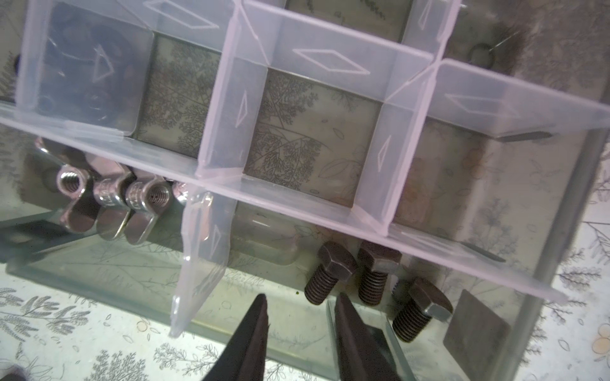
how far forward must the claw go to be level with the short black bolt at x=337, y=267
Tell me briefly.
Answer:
Around 1 inch to go.
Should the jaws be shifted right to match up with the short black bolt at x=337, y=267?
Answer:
Yes
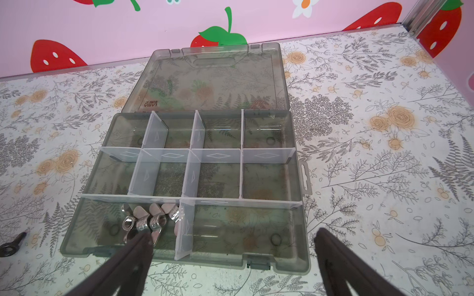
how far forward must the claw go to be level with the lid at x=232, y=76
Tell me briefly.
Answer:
Around 13 inches to go.
